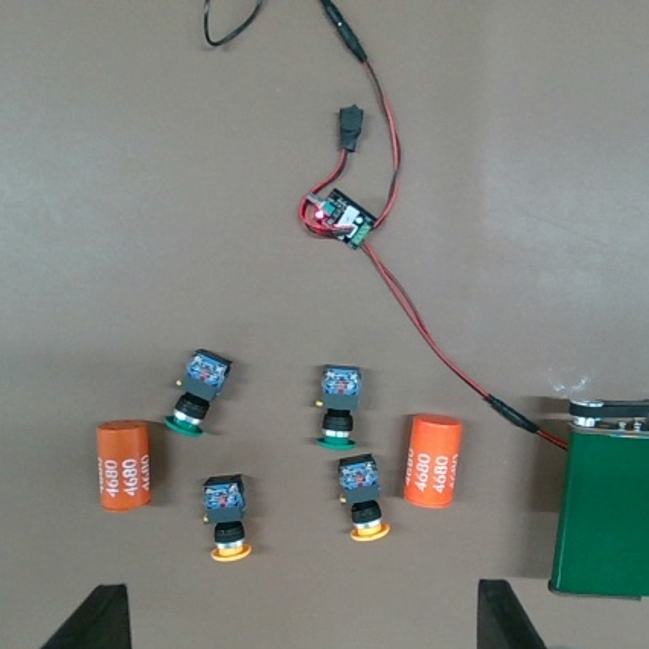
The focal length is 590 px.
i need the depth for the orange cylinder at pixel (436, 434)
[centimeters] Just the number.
54.0
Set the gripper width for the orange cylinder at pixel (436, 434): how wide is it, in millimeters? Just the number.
43
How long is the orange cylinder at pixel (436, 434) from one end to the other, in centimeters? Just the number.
8.5
